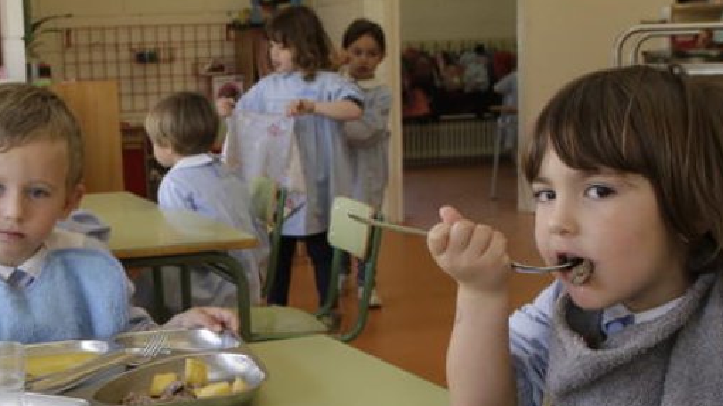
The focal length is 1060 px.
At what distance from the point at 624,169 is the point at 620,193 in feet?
0.08

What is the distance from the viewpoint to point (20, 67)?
170 inches

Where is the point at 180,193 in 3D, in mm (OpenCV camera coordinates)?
(-549, -30, 3159)

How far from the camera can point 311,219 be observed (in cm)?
430

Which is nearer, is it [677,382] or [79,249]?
[677,382]

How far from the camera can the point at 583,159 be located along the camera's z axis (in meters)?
1.10

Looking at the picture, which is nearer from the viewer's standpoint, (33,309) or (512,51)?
(33,309)

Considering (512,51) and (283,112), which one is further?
(512,51)

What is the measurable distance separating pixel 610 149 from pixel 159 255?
1567mm

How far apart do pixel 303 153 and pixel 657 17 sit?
2.69m

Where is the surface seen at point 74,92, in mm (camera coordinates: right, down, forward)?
(-1212, -467, 4351)

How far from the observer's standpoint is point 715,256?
1116mm

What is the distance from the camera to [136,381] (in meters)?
1.25

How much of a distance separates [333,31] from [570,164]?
553 cm

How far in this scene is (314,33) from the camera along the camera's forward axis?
13.9 ft

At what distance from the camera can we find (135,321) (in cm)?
168

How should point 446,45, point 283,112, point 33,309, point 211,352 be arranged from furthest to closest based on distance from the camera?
point 446,45 > point 283,112 > point 33,309 > point 211,352

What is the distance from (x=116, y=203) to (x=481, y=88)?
286 inches

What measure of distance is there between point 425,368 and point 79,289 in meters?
2.21

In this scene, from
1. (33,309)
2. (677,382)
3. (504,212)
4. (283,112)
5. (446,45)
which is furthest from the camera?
(446,45)

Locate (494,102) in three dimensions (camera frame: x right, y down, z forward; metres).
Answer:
(1.23, -0.95, 10.32)

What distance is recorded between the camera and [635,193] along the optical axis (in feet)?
3.60

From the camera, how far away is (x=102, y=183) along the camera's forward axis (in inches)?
174
